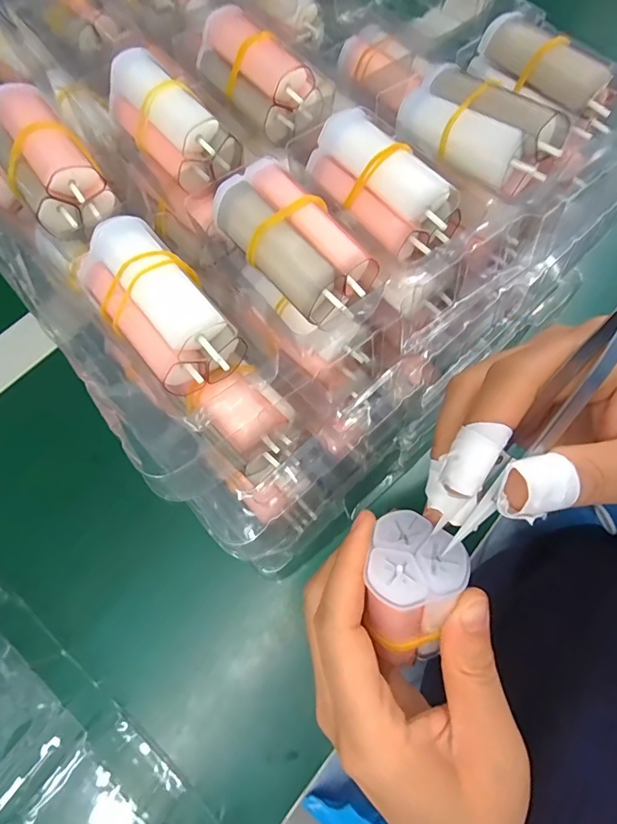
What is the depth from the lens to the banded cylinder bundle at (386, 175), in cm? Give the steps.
Opposite edges: (323, 124), (446, 240)
Actual size across the view ≈ 7.0 cm
Apparent size = √((446 − 323)² + (240 − 124)²) = 169 px
Focal length ≈ 440 px
Distance from the camera = focal length × actual size ÷ apparent size = 440 × 7.0 ÷ 169 = 18.2 cm
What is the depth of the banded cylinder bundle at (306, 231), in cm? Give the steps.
Opposite edges: (232, 176), (346, 307)
Actual size across the view ≈ 6.7 cm
Apparent size = √((346 − 232)² + (307 − 176)²) = 174 px
Distance from the camera = focal length × actual size ÷ apparent size = 440 × 6.7 ÷ 174 = 16.9 cm
